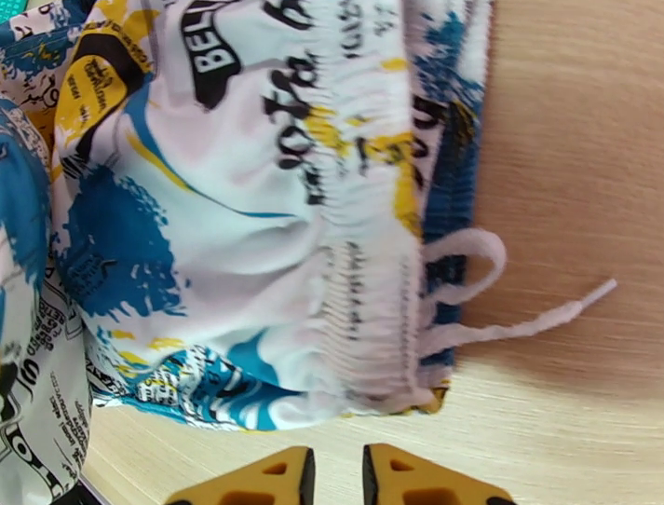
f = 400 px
How much extra distance from the camera does pixel 208,399 have compared with pixel 255,56 in centimetres?
=> 2.8 cm
How much extra distance from the camera does pixel 63,466 have compared with pixel 534,8 in centimetres?
=> 3.3 cm
What's the range from the camera to the fuzzy white drawstring @ 508,332 in centimetres?
=> 10.4 cm
What's the camera's distance to the white printed cloth @ 226,207 in centimetres?
=> 10.3 cm
